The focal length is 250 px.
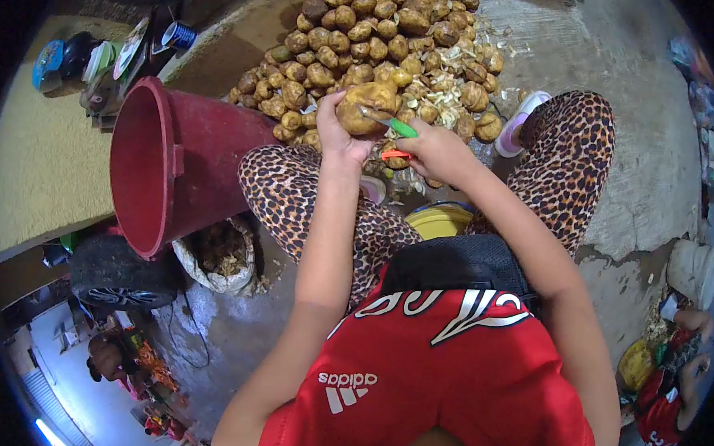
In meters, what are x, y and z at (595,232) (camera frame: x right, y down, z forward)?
(0.849, 0.031, 0.574)

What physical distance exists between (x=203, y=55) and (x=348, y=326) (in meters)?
0.84

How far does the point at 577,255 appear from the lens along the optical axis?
0.62 meters

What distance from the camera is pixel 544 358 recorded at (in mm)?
143

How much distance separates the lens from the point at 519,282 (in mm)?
267

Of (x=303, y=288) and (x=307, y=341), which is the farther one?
(x=303, y=288)

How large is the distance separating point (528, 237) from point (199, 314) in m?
1.55

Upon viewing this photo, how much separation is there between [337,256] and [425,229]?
0.697 ft

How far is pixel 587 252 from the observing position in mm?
610

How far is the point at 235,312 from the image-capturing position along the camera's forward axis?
3.517ft

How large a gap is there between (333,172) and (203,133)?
348mm

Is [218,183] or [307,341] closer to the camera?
[307,341]

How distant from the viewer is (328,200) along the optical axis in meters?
0.32

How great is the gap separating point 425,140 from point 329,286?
0.23m

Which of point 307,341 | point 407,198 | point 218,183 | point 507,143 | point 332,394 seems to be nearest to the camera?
point 332,394

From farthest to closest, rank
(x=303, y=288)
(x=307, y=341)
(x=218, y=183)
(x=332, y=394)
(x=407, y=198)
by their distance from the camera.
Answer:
(x=407, y=198), (x=218, y=183), (x=303, y=288), (x=307, y=341), (x=332, y=394)

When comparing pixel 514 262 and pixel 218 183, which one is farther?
pixel 218 183

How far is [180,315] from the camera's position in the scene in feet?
4.06

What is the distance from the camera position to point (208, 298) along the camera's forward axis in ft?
3.68

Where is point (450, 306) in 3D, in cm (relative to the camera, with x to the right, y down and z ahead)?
(9.3, 8.4, 22.7)

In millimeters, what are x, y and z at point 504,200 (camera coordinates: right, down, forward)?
(196, -30, 288)

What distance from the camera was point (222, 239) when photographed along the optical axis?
88.8 cm

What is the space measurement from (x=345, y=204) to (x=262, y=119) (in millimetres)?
571
